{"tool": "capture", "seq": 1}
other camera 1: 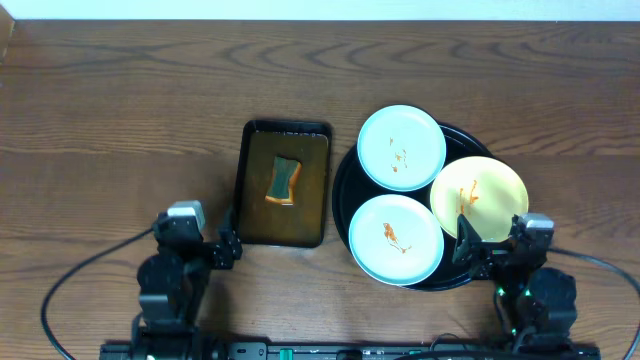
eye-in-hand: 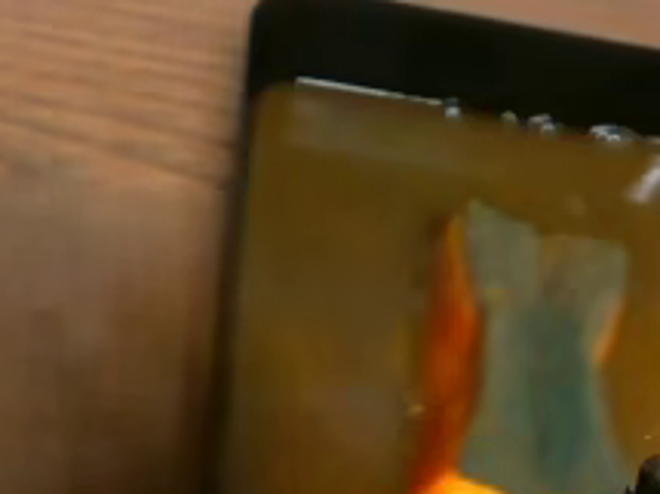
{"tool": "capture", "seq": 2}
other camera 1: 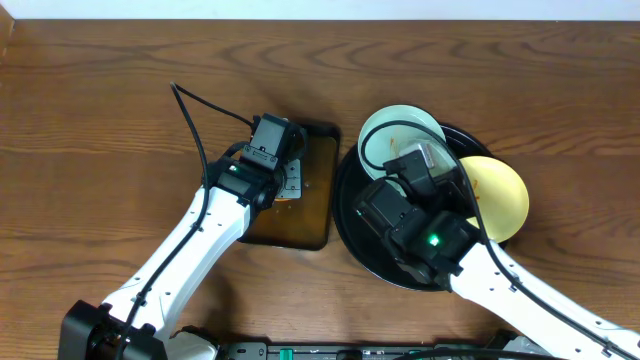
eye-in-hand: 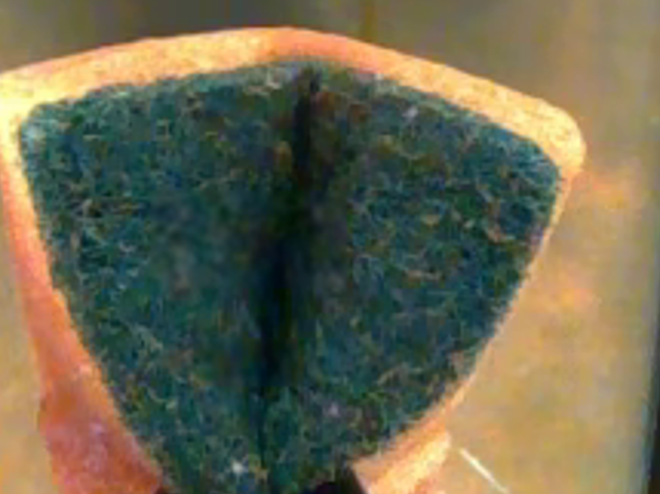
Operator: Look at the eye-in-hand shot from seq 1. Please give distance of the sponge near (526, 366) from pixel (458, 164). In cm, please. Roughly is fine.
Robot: 9 cm
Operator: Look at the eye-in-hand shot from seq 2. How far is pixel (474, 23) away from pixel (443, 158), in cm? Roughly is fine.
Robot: 14 cm
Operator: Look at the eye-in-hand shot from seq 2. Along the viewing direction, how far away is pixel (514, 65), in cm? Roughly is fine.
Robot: 22 cm
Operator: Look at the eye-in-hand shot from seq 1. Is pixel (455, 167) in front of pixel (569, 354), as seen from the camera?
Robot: no
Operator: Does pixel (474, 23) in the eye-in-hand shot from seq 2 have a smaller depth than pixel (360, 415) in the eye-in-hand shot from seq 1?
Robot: yes
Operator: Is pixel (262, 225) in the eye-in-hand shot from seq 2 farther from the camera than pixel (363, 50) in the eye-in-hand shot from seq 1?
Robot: no
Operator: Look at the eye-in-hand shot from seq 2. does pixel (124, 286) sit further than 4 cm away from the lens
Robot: yes
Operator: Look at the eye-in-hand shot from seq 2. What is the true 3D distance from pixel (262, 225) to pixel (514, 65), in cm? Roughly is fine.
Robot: 14 cm
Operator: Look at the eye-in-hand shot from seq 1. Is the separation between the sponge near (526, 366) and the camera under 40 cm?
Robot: yes
